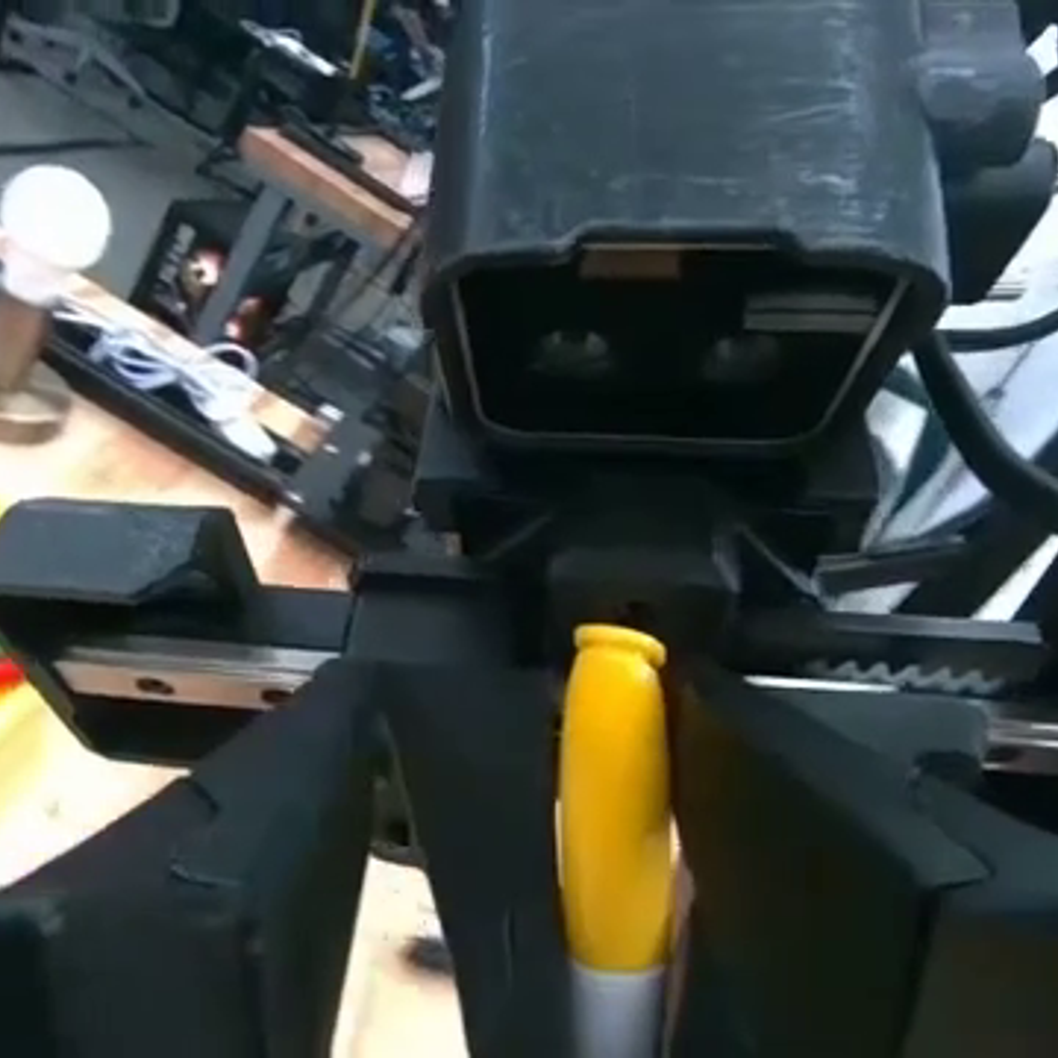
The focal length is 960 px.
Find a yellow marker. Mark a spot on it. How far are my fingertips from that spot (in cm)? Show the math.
Where the fingertips would meet: at (529, 704), depth ≈ 11.0 cm
Yellow marker: at (615, 809), depth ≈ 9.9 cm
Ahead = object depth − fingertip depth = 9.9 − 11.0 = -1.1 cm
Right of the fingertips ≈ 0.8 cm
Down from the fingertips ≈ 0.9 cm
Total distance = √(ahead² + right² + down²) = √((-1.1)² + 0.8² + 0.9²) = 1.6 cm
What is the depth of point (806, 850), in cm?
7.4
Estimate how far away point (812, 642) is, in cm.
12.3
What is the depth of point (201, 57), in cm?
415.5
